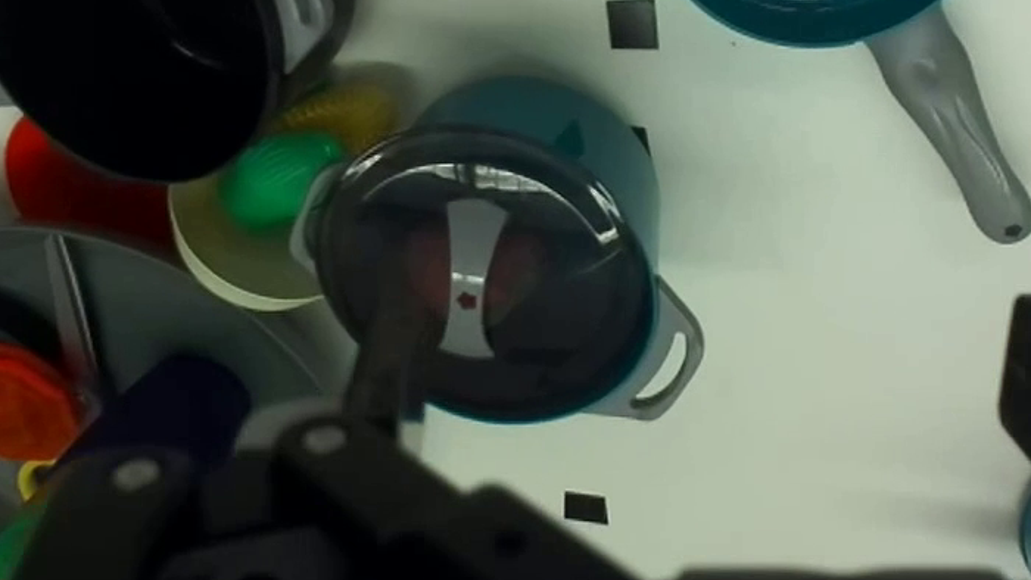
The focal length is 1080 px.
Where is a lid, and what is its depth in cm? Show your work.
Pixel: (477, 253)
Endpoints: (359, 158), (619, 382)
Apparent size = √((619 − 359)² + (382 − 158)²) = 343 px
Physical size ≈ 12.0 cm
Depth = focal length × physical size ÷ apparent size = 1080 × 12.0 ÷ 343 = 37.8 cm
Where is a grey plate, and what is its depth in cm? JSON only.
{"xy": [158, 317], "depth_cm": 49.4}
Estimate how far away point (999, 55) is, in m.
0.389
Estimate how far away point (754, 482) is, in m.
0.502
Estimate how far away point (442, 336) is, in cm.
37.3
